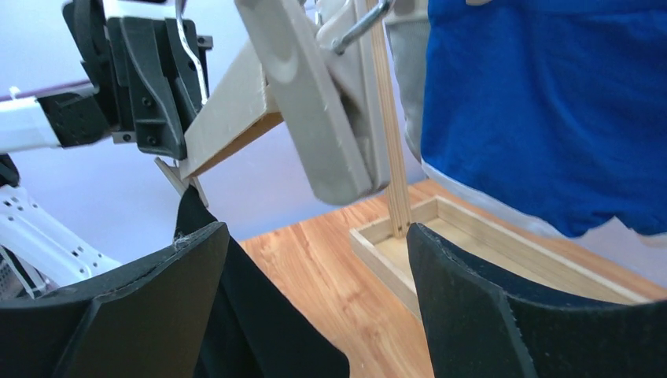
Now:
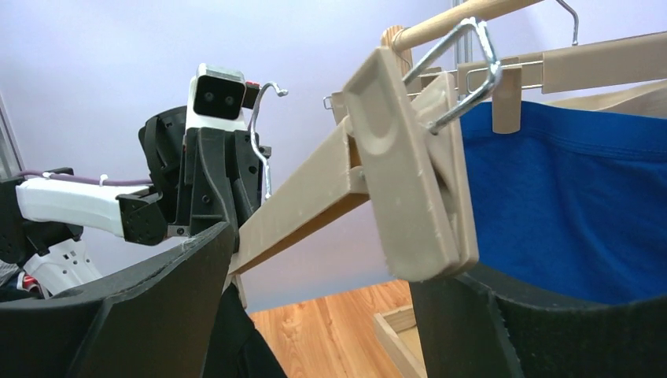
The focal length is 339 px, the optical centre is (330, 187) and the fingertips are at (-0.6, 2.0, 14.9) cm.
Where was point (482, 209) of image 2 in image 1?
[455, 94]
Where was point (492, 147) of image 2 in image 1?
[465, 23]
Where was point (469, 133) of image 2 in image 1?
[441, 9]
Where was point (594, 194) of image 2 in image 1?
[565, 58]
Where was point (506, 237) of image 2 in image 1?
[478, 119]
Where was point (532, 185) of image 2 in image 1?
[503, 59]
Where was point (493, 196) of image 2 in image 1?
[465, 78]
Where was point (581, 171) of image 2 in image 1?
[554, 34]
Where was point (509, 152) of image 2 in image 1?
[482, 26]
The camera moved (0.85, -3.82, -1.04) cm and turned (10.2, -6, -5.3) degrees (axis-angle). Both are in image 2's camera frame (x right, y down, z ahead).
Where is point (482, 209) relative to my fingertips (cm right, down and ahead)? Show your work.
In image 1: (455, 94)
Lens distortion: small
Without the rotation = (455, 94) rotated by (-10.2, 6, 5.3) degrees = (498, 167)
Parallax in y = 167 - 209 = -42 px
Pixels from centre = 167 - 187 = -20 px
Depth = (focal length × move down - pixels from centre × move ahead) / parallax = (339 × (-3.82) - (-20) × (-1.04)) / (-42) = (-1294.98 - 20.8) / (-42) = -1315.78 / (-42) = 31.3 cm
Right of the camera = (x - centre x) × depth / focal length = (482 - 330) × 31.3 / 339 = 14.0 cm
Down from the camera = (y - centre y) × depth / focal length = (209 - 187) × 31.3 / 339 = 2.0 cm
Offset = (right, down, depth) - fingertips = (14.0, 2.0, 31.3) - (-0.6, 2.0, 14.9) = (14.6, 0.0, 16.4) cm
If I closed now, would that point be between the fingertips? no
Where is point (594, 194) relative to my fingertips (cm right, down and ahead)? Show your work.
In image 1: (565, 58)
Lens distortion: small
Without the rotation = (565, 58) rotated by (-10.2, 6, 5.3) degrees = (618, 140)
Parallax in y = 140 - 194 = -54 px
Pixels from centre = 140 - 187 = -47 px
Depth = (focal length × move down - pixels from centre × move ahead) / parallax = (339 × (-3.82) - (-47) × (-1.04)) / (-54) = (-1294.98 - 48.88) / (-54) = -1343.86 / (-54) = 24.9 cm
Right of the camera ≈ 19.7 cm
Down from the camera ≈ 0.5 cm
Offset = (right, down, depth) - fingertips = (19.7, 0.5, 24.9) - (-0.6, 2.0, 14.9) = (20.3, -1.5, 10.0) cm
If I closed now, would that point be between the fingertips? no
